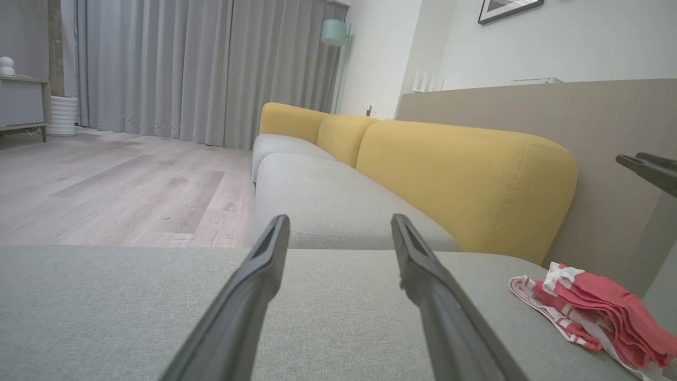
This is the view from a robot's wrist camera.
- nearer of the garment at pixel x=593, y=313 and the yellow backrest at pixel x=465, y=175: garment
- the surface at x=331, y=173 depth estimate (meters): 1.135
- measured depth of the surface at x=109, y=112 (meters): 2.887
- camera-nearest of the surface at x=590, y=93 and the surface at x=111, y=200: surface at x=590, y=93
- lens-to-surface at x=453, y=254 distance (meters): 0.574
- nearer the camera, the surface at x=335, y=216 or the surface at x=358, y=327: surface at x=358, y=327
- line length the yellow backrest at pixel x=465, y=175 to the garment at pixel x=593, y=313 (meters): 0.565
